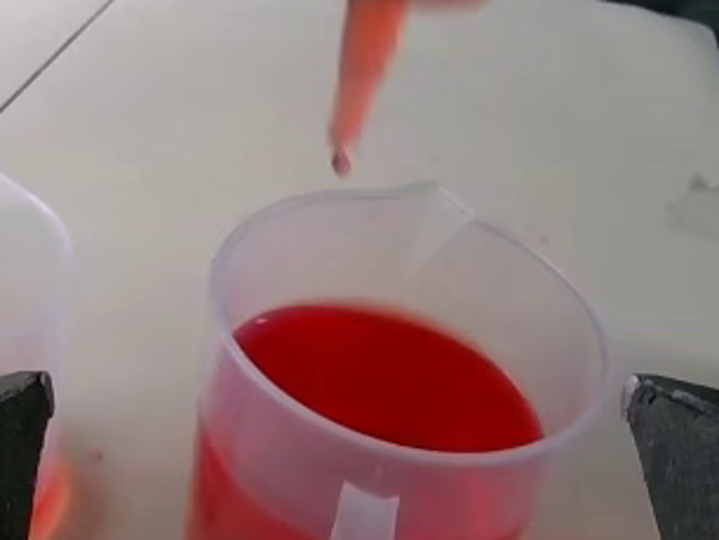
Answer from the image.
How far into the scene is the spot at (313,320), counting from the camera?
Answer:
About 0.229 metres.
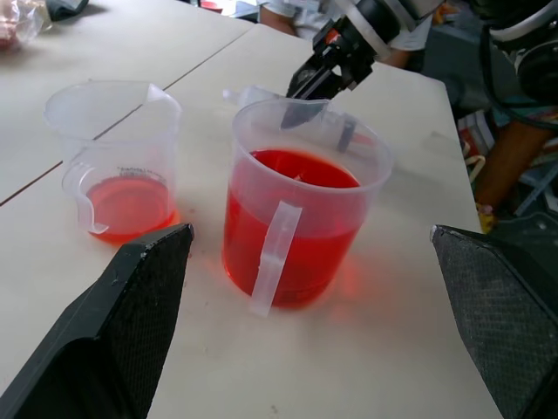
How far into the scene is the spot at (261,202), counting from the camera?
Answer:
About 0.174 metres.
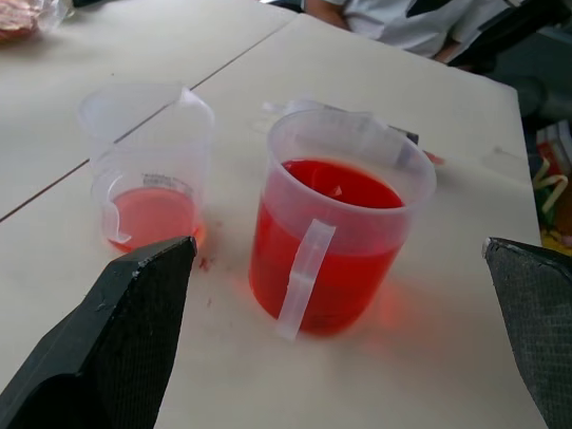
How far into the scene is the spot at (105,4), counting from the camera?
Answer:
About 0.564 metres.
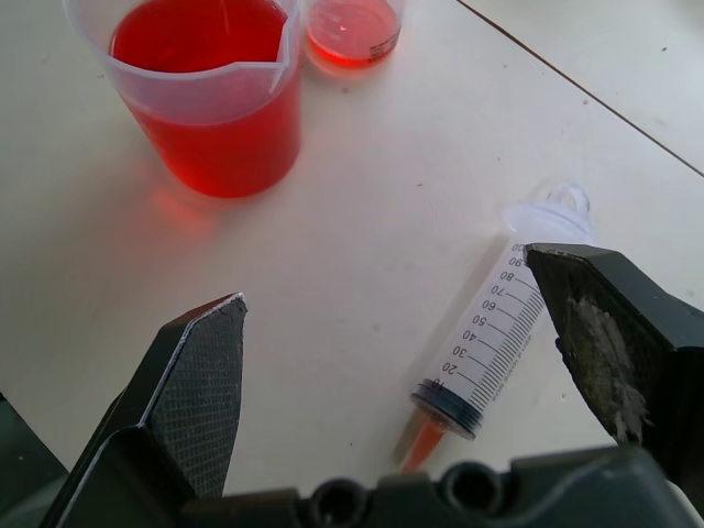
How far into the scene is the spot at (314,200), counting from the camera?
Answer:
About 0.248 metres.
